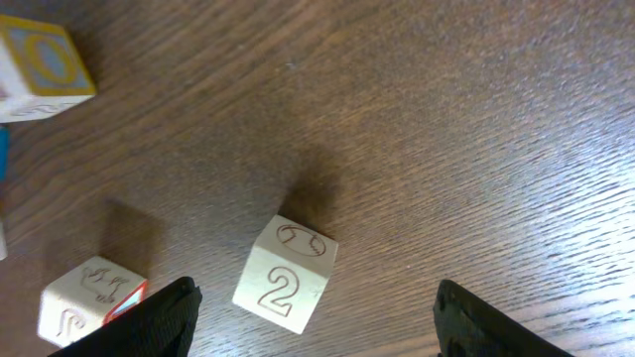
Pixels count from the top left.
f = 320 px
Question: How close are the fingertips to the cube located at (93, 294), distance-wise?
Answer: 11.6 cm from the fingertips.

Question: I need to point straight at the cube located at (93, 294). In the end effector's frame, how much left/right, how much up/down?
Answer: It's 10.2 cm to the left and 3.9 cm down in the gripper's frame.

